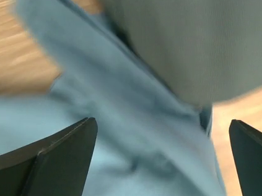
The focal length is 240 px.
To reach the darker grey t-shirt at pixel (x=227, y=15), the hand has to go right.
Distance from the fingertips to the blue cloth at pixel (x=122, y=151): 10.8 cm.
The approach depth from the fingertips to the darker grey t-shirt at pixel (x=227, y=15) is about 7.1 cm.
